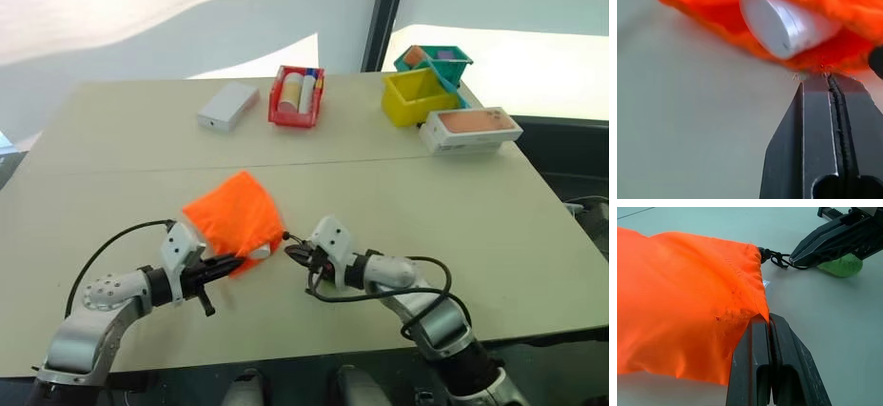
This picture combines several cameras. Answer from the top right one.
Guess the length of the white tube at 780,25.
I'd say 4.0 cm.
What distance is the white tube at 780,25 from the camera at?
I'd estimate 13.1 cm.
